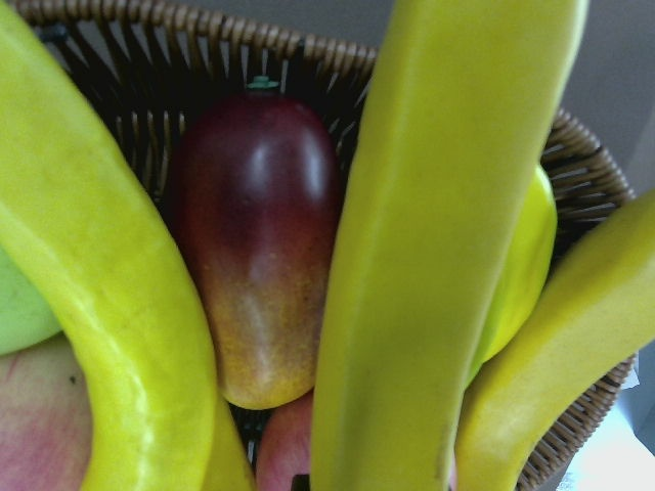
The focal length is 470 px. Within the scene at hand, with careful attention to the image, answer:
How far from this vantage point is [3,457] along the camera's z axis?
0.160 m

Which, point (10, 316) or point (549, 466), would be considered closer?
point (10, 316)

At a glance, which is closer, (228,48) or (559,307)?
(228,48)

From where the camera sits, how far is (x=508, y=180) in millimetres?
115

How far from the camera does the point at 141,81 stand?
173 mm

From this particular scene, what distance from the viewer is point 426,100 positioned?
10.9cm

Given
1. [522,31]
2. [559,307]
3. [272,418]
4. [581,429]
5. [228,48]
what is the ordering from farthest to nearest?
1. [581,429]
2. [272,418]
3. [559,307]
4. [228,48]
5. [522,31]

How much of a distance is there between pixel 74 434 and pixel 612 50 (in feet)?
0.897

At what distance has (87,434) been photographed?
0.177 meters

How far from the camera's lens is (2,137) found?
0.119 meters

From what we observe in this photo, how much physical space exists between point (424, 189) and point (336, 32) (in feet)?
0.371

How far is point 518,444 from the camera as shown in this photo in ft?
0.700

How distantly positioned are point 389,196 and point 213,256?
0.238 ft

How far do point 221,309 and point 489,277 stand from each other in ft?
0.302

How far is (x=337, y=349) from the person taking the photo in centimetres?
13.1

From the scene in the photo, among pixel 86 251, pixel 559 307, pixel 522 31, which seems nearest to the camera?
pixel 522 31

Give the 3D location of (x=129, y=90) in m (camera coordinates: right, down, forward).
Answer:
(-0.074, -0.058, 0.177)

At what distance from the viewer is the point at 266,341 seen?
17.1 centimetres

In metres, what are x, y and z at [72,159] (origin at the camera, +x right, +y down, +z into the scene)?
(-0.070, -0.023, 0.130)

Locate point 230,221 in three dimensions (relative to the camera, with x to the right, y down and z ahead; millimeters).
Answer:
(-32, -7, 156)

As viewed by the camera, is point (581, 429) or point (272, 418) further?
point (581, 429)

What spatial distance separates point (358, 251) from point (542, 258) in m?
0.090

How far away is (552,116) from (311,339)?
0.358 ft
